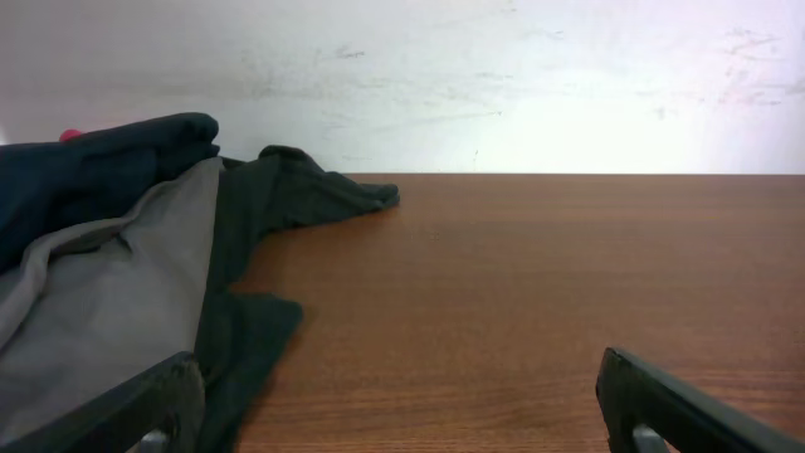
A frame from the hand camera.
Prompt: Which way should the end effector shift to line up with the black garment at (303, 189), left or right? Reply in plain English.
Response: Measured against the claw, the black garment at (303, 189) lies left.

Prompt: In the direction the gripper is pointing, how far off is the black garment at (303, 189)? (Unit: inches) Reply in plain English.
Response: Along the gripper's pointing direction, the black garment at (303, 189) lies ahead of the fingertips by 14.1 inches.

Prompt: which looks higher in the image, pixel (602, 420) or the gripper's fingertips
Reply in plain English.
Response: In the image, the gripper's fingertips appear higher than pixel (602, 420).

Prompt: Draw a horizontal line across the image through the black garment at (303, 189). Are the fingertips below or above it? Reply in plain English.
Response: The fingertips appear below the black garment at (303, 189) in the image.

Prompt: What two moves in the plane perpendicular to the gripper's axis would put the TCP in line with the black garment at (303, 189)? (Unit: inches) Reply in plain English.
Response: The alignment correction needed for the black garment at (303, 189) in the gripper frame is 4.4 inches to the left and 3.6 inches down.

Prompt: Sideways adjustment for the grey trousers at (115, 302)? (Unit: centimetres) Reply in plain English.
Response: The lateral move that lines the hand up with the grey trousers at (115, 302) is 17.3 centimetres to the left.

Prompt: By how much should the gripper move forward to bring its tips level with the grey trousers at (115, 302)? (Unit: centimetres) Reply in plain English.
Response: Depth-wise, along the approach, the grey trousers at (115, 302) lies in front of the fingers by 12.7 centimetres.

